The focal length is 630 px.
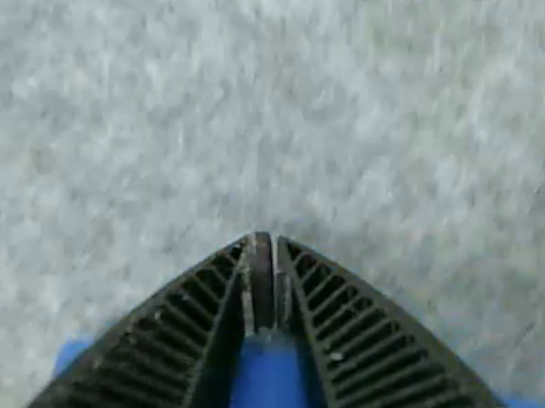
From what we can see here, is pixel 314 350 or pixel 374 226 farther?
pixel 374 226

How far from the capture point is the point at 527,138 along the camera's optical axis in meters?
0.13

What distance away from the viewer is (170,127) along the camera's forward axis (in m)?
0.13

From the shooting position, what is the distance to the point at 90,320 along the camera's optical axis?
13.3 cm

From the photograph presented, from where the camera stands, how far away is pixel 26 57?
0.440 ft

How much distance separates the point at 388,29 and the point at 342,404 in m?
0.08

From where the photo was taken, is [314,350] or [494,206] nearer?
[314,350]

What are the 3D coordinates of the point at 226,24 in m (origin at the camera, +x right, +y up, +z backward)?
(-0.010, 0.039, -0.133)

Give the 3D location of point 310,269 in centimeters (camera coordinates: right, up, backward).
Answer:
(0.7, -1.2, -11.5)

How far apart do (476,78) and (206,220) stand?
65mm

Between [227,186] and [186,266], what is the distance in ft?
0.06

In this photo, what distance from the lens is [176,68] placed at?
0.13m

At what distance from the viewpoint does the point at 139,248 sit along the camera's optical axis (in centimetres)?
13.3

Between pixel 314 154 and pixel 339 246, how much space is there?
0.02 metres

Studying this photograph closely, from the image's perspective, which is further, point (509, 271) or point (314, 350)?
point (509, 271)

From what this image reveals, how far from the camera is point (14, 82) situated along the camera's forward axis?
13.4 cm

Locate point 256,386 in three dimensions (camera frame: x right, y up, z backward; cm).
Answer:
(-0.3, -3.4, -12.1)

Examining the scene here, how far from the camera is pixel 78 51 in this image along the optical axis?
0.439 feet

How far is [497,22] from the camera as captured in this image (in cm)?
13.2
